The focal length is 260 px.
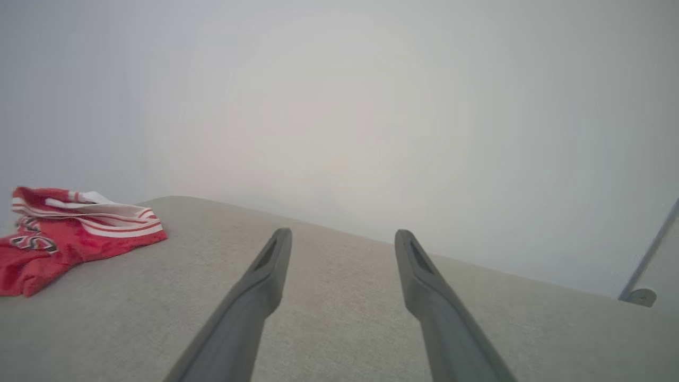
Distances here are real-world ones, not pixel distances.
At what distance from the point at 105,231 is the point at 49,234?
0.204ft

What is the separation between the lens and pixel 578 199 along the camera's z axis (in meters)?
0.405

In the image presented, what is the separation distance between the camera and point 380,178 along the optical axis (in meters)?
0.527

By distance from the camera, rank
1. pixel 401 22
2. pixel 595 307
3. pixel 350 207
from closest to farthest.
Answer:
pixel 595 307 → pixel 401 22 → pixel 350 207

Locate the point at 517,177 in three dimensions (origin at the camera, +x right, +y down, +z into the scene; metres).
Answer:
(0.299, -0.021, 0.429)

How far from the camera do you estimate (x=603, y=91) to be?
0.346 m

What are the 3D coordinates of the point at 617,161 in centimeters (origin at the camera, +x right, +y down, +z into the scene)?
(41.5, -4.3, 36.7)

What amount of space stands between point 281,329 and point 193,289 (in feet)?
0.415

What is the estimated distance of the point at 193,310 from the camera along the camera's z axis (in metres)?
0.277

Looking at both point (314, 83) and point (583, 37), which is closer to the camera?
point (583, 37)

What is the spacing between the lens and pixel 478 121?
1.380 ft

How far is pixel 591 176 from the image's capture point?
0.388 m

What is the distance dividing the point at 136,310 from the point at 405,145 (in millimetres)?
455

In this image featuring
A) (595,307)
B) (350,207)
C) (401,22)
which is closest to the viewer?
(595,307)

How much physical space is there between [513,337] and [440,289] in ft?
0.849

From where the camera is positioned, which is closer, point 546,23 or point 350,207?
point 546,23

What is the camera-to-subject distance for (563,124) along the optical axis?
378 millimetres

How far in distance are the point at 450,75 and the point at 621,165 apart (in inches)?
11.29

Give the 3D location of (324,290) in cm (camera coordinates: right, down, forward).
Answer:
(-1.5, 11.7, 30.5)

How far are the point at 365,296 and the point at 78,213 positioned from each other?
0.419 metres

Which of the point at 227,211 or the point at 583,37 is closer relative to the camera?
the point at 583,37

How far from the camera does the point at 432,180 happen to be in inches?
19.20

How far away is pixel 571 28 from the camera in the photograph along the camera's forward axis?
1.095 feet
